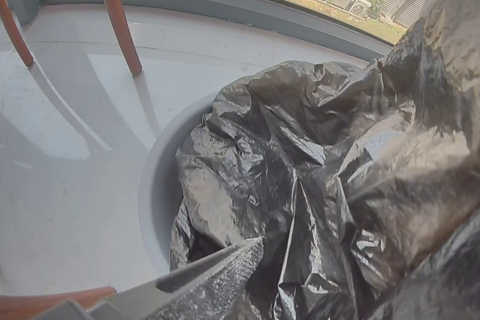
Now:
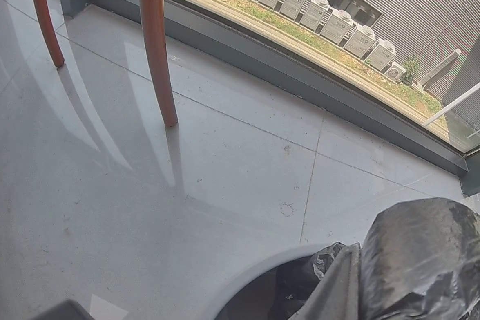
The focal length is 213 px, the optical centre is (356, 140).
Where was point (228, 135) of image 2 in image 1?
[189, 68]
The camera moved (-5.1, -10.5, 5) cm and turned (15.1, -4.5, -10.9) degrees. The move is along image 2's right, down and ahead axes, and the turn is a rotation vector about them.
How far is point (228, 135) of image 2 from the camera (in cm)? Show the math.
Match in image 1: (189, 68)
Lens distortion: too large to triangulate
Depth ≈ 39.4 cm
